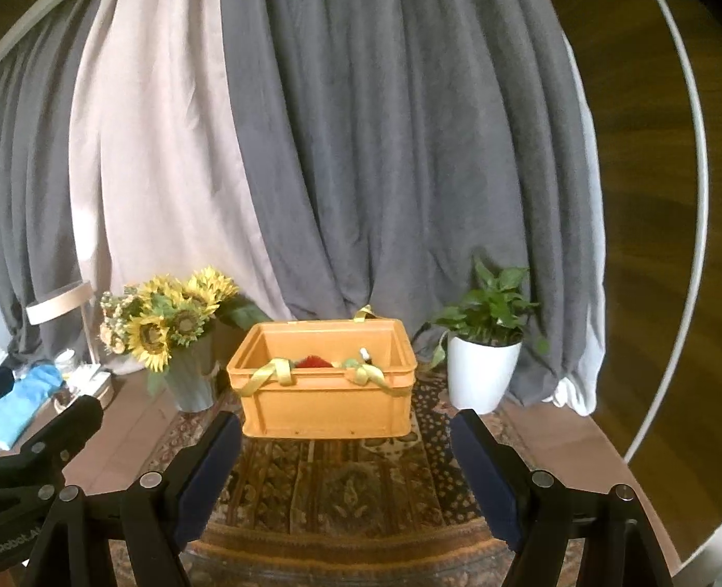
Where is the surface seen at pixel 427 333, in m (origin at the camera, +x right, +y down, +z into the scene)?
(0.150, 0.087, 0.702)

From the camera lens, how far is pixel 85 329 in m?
0.59

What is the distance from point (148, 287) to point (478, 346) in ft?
1.97

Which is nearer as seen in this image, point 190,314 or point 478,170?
point 190,314

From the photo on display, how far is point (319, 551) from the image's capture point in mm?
293

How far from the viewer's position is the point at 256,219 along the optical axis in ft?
2.19

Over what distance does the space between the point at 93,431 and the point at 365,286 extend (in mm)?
579

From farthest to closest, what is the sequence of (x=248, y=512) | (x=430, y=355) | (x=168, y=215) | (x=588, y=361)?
(x=430, y=355) > (x=168, y=215) > (x=588, y=361) > (x=248, y=512)

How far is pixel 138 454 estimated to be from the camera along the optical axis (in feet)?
1.37

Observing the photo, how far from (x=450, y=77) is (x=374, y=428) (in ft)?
2.12

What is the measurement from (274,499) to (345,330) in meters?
0.34

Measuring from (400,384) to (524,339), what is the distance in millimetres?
286

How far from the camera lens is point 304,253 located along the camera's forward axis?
1.982 ft

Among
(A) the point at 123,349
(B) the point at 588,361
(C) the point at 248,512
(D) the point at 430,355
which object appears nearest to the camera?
(C) the point at 248,512

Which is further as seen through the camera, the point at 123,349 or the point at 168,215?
the point at 168,215

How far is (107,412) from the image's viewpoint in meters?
0.52

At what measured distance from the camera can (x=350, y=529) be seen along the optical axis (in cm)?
32.8

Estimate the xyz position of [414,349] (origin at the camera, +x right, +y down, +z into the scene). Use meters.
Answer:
(0.119, 0.123, 0.698)

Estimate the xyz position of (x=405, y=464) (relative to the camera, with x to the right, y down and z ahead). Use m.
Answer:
(0.071, 0.261, 0.440)

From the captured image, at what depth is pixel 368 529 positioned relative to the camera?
12.94 inches

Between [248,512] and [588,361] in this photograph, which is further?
[588,361]

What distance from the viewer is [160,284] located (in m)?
0.52

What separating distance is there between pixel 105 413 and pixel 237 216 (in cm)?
53.8
